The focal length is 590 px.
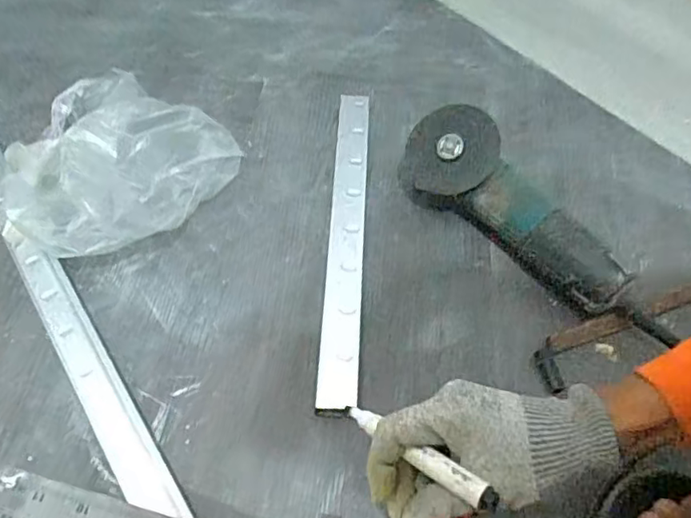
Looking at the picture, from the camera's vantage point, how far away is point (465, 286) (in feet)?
2.081

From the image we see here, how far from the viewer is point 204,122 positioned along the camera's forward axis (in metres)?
0.700

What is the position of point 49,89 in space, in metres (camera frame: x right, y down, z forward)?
(-0.411, -0.235, 0.825)

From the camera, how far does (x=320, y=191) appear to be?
70.3cm

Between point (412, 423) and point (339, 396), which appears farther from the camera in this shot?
point (339, 396)

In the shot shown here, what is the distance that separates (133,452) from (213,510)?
87mm

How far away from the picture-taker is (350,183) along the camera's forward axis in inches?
27.04

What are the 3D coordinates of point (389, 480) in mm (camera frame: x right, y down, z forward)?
(30, 149, 399)

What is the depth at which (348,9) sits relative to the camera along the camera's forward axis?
0.928 meters

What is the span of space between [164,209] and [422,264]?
287 mm

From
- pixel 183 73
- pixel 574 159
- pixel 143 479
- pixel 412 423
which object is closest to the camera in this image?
pixel 412 423

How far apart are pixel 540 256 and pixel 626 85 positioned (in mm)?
393

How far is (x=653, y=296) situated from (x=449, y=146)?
262 mm

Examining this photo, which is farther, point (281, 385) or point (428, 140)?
point (428, 140)

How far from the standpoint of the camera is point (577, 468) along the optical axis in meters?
0.381

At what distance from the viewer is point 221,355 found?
59.1 centimetres

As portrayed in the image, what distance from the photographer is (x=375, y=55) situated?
86.0 cm

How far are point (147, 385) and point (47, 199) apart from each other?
240 mm

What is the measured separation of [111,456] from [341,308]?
0.808 ft

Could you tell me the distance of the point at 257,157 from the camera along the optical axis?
746 mm

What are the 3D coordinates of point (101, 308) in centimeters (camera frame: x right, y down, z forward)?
(-25.4, 5.1, 61.7)

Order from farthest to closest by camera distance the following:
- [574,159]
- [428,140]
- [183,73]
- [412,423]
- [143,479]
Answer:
[183,73], [574,159], [428,140], [143,479], [412,423]

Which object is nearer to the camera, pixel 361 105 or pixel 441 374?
pixel 441 374
